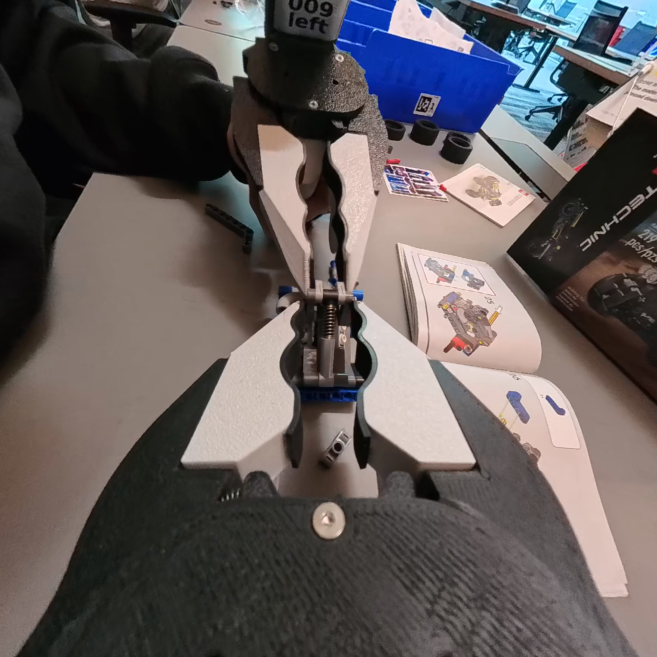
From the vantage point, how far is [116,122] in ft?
0.76

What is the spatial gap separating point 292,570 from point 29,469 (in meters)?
0.16

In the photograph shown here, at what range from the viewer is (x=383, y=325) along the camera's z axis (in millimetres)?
111

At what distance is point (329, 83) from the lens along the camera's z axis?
16.6 cm

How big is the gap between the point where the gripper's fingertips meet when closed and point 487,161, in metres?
0.50

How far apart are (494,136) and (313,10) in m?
0.58

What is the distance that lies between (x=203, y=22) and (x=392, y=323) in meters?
0.81

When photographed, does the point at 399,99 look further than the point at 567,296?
Yes

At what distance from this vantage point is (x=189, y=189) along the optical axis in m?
0.27

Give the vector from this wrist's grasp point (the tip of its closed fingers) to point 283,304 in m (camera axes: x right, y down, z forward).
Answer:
(-0.025, 0.001, 0.003)

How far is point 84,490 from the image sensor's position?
0.13 meters

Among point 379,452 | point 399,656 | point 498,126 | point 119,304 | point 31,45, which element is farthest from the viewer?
point 498,126

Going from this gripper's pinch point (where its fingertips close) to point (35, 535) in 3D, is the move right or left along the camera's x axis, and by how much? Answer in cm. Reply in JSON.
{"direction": "left", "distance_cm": 12.5}

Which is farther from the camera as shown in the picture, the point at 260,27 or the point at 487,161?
the point at 260,27

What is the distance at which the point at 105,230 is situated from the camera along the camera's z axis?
218 millimetres

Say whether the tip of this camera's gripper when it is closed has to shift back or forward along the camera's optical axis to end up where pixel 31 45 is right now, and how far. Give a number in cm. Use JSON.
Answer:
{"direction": "forward", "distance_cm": 5.7}

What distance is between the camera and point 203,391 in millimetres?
81

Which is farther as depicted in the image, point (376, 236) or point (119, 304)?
point (376, 236)

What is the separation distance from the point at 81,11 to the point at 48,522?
50.30 inches

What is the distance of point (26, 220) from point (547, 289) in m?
0.42

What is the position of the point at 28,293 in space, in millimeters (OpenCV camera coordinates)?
(-178, -21, 164)

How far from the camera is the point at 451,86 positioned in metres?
0.46

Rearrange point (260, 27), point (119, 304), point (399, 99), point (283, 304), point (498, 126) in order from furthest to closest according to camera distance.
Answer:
1. point (260, 27)
2. point (498, 126)
3. point (399, 99)
4. point (119, 304)
5. point (283, 304)

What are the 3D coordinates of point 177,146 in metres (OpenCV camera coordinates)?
(-0.134, -0.161, 0.244)

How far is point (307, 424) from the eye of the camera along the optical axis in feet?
0.55

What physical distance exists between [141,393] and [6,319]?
0.264 feet

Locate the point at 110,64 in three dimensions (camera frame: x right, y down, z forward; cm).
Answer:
(-17.3, -20.9, 21.8)
